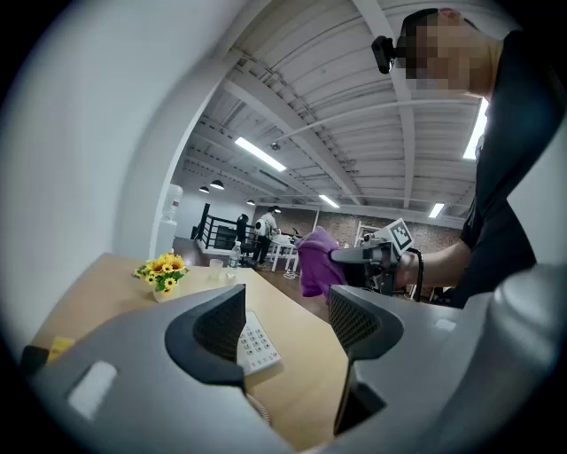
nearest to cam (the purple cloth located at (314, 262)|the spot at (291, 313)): purple cloth located at (314, 262)
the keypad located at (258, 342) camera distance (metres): 0.31
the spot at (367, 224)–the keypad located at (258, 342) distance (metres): 5.12
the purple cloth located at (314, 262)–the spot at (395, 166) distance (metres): 3.32
